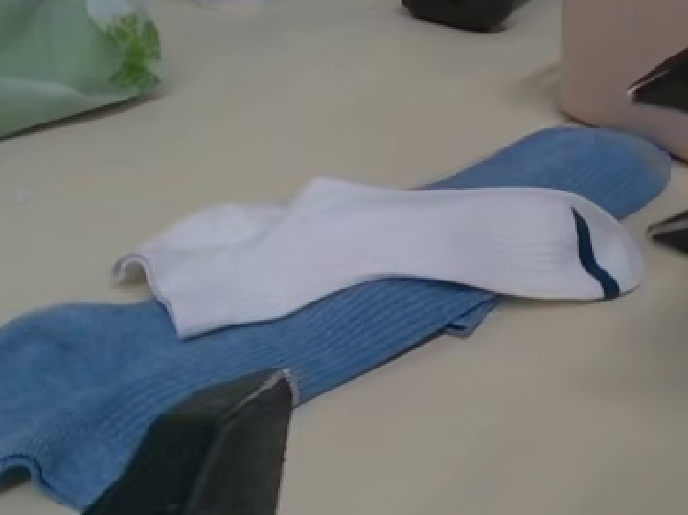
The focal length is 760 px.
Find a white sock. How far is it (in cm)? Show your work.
Location: (236, 263)
Edge pixels: (115, 271), (619, 225)
Size in pixels = sqrt((619 - 115)**2 + (271 - 225)**2) = 506 px
Physical size ~ 21.0 cm
Distance from the camera = focal length * physical size / size in pixels = 760 * 21.0 / 506 = 31.5 cm
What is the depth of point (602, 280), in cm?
30.9
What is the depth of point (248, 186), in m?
0.368
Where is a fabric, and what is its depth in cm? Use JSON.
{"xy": [75, 381], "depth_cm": 23.9}
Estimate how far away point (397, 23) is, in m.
0.594
